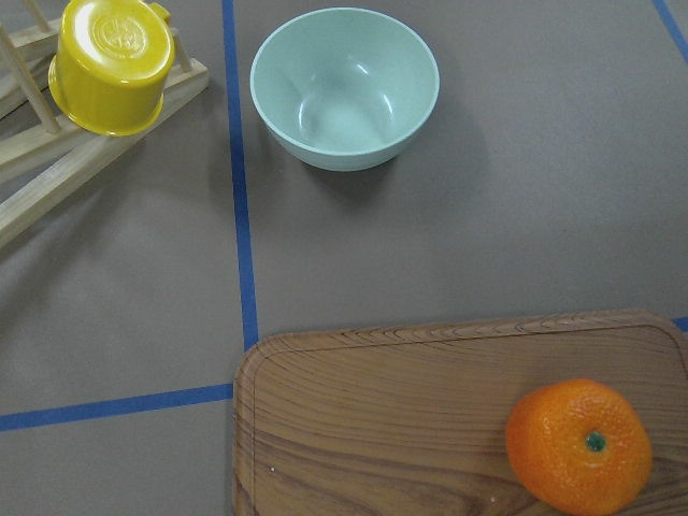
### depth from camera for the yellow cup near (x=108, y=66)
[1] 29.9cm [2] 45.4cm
[1]

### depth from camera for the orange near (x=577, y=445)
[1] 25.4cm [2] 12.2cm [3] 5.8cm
[1]

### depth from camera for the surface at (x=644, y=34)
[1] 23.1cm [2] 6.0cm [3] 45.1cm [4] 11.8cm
[3]

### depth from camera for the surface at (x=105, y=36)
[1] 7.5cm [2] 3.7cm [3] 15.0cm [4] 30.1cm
[4]

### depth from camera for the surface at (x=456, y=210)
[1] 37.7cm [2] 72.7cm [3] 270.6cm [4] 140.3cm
[1]

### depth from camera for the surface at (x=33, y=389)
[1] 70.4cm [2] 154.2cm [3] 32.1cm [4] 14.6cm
[3]

